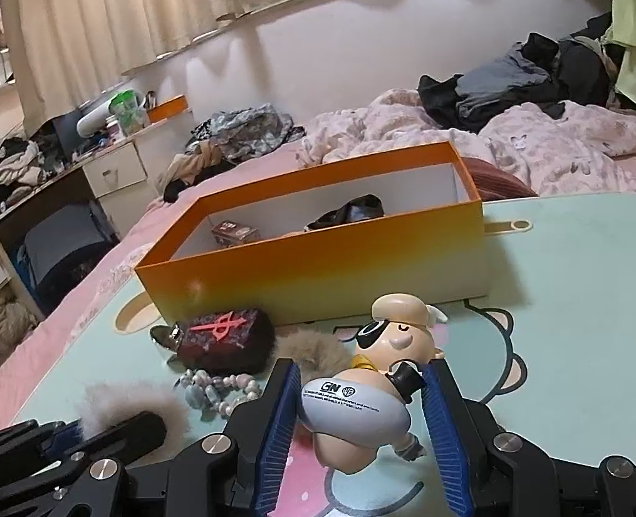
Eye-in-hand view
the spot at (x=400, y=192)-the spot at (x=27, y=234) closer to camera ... The spot at (x=400, y=192)
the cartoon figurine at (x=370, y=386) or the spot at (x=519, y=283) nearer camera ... The cartoon figurine at (x=370, y=386)
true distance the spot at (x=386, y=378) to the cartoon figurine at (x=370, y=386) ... 0.9 centimeters
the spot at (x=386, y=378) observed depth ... 11.2 centimeters
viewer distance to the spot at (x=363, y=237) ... 21.3 centimeters
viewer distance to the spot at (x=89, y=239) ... 162.2 centimeters
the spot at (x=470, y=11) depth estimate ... 108.7 centimeters
